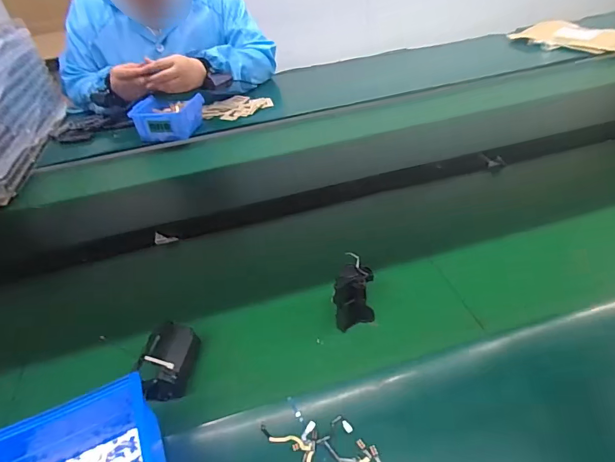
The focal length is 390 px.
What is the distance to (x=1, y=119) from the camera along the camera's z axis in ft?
2.451

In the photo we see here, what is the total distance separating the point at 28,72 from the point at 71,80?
0.423 feet

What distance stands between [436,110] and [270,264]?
2.950 ft

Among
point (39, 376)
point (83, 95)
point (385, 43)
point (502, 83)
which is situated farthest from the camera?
point (385, 43)

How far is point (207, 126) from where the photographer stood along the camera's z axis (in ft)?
3.017

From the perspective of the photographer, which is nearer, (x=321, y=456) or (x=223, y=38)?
(x=321, y=456)

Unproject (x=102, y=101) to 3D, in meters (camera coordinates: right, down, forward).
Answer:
(-0.492, -0.313, 0.935)

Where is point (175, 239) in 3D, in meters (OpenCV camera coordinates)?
(-0.201, 0.012, 0.592)

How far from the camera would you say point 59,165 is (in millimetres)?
847

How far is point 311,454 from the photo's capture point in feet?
1.100

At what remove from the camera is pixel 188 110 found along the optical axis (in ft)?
2.857

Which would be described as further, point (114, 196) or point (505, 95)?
point (505, 95)

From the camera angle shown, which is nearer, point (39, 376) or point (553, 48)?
point (39, 376)

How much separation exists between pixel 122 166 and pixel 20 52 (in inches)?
14.08

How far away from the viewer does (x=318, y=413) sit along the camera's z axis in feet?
1.177

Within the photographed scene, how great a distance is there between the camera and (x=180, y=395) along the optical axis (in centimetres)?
39.6

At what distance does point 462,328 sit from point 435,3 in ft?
8.104

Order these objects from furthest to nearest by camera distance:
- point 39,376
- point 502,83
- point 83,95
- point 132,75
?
1. point 502,83
2. point 83,95
3. point 132,75
4. point 39,376

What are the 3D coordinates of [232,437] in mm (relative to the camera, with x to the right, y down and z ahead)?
(-67, 183, 346)

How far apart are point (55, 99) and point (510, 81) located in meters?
1.251

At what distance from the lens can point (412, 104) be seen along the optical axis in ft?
3.955

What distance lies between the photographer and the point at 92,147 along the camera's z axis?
2.956 ft

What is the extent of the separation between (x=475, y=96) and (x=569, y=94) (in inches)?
9.31
